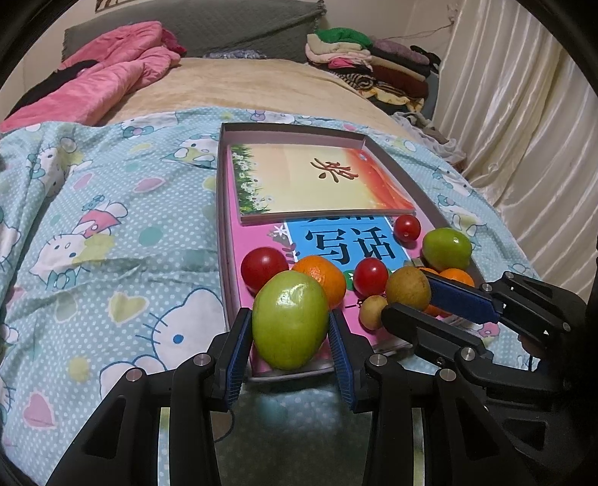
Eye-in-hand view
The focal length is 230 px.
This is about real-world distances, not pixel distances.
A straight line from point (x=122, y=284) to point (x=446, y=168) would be 22.8 inches long.
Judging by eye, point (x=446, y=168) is 16.9 inches from the camera.
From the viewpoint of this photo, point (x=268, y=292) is 4.3 inches away.
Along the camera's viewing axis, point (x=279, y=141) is 11.8 inches out.
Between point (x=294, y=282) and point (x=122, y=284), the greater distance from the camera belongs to point (x=122, y=284).
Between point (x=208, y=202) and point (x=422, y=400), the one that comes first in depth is point (x=422, y=400).
